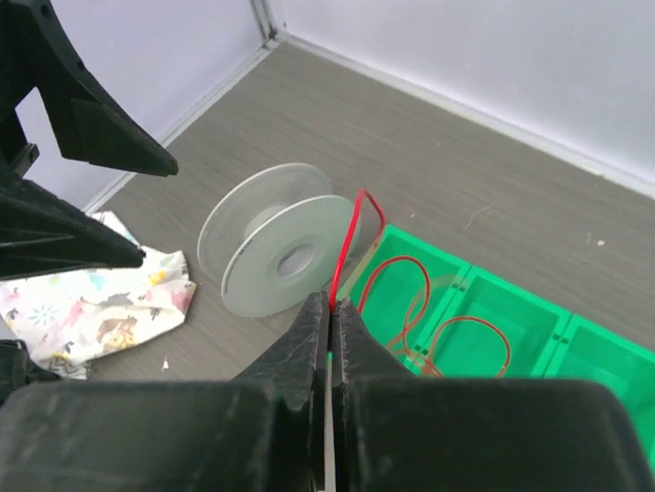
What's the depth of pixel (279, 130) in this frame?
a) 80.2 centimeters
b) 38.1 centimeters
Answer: a
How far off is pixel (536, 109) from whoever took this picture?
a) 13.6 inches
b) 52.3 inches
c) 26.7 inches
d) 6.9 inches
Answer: c
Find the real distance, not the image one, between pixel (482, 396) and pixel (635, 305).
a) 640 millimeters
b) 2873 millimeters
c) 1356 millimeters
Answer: a
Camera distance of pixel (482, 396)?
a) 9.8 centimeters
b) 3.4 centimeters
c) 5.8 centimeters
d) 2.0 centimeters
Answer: b
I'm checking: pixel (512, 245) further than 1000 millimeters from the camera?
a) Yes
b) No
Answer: b
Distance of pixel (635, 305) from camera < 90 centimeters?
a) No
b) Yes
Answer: b
